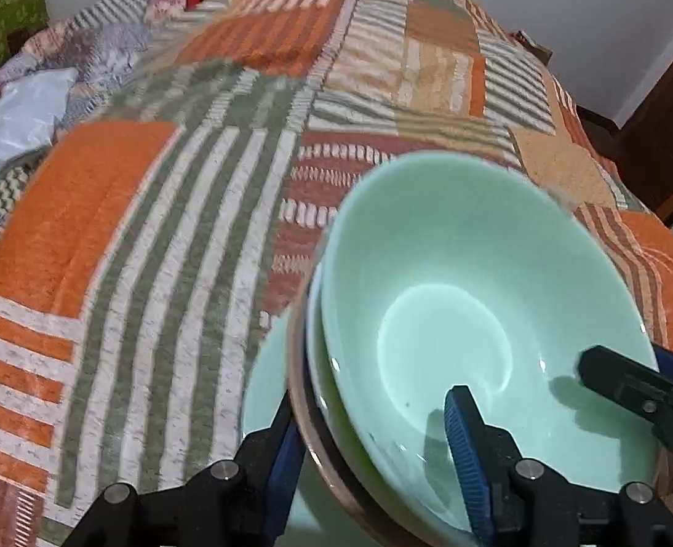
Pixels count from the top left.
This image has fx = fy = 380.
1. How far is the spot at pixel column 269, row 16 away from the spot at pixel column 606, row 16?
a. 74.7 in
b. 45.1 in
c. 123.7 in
a.
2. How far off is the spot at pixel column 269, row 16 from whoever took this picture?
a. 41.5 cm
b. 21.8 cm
a.
